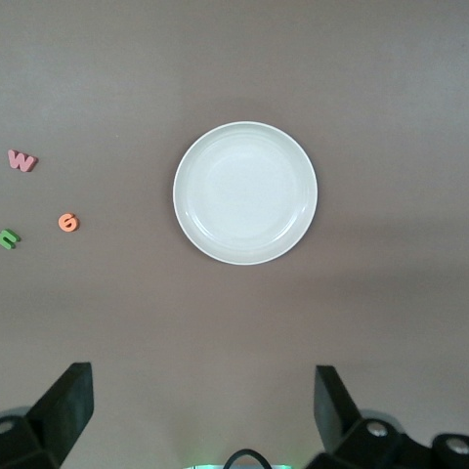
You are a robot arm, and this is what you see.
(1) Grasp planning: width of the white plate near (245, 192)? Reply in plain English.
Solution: roughly 8 in
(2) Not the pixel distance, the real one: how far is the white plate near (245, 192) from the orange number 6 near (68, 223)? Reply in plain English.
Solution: About 10 in apart.
